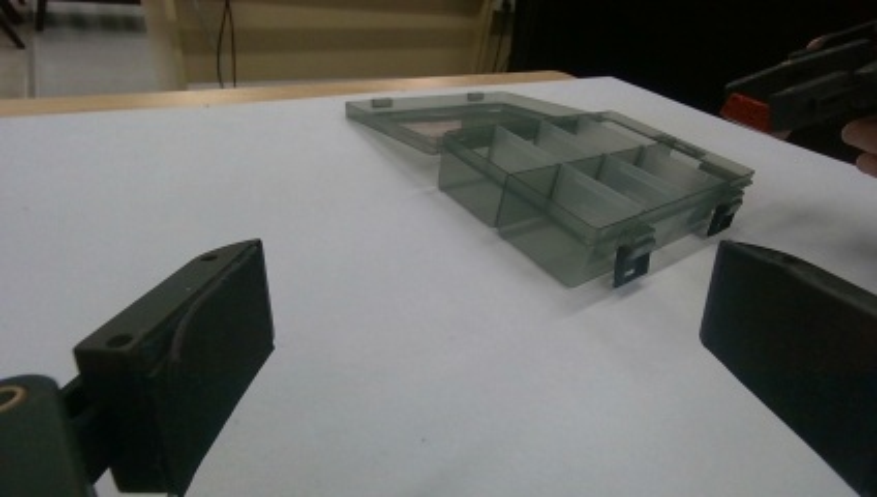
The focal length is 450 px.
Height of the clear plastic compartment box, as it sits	0.04 m
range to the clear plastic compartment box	0.28 m
